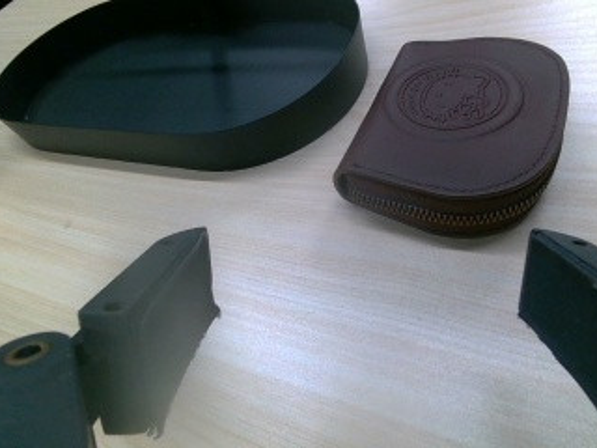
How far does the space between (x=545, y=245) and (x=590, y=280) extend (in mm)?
15

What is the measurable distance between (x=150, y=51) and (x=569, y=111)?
12.49 inches

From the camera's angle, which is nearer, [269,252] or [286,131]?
[269,252]

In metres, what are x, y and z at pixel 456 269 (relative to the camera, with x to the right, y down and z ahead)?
(0.064, 0.018, 0.159)

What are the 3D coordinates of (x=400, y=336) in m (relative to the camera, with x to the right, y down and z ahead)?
(0.039, 0.043, 0.151)

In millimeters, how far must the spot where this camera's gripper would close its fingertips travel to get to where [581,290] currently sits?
53

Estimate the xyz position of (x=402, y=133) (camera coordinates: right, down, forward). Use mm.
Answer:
(45, -40, 174)

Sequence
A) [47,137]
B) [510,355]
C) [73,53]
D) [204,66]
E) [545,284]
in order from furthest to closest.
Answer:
[73,53] → [204,66] → [47,137] → [510,355] → [545,284]

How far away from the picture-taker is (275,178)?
22.0 centimetres

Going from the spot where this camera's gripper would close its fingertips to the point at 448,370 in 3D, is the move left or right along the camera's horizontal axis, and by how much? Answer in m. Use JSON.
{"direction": "right", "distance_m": 0.035}

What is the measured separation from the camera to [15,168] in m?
0.303

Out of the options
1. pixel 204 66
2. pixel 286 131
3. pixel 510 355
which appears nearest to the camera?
pixel 510 355

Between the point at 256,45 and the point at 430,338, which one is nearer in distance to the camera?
the point at 430,338

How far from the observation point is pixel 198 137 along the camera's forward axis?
0.713 ft

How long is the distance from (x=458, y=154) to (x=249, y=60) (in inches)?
7.49

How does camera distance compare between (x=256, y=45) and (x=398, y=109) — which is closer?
(x=398, y=109)

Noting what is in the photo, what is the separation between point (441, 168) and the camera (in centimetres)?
15.7

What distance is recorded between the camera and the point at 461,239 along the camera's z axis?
6.54 inches

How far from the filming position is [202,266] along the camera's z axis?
0.316 ft

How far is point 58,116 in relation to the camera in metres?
0.332

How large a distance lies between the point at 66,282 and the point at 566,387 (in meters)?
0.230

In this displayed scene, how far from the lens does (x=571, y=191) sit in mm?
164

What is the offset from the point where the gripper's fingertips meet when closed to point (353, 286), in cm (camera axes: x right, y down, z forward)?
(0.6, 2.0, 5.8)

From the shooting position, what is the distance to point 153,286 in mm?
74

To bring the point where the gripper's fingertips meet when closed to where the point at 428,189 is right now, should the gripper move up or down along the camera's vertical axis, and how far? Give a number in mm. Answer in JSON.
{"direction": "up", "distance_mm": 20}

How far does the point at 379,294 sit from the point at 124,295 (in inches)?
4.45

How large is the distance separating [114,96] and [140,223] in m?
0.146
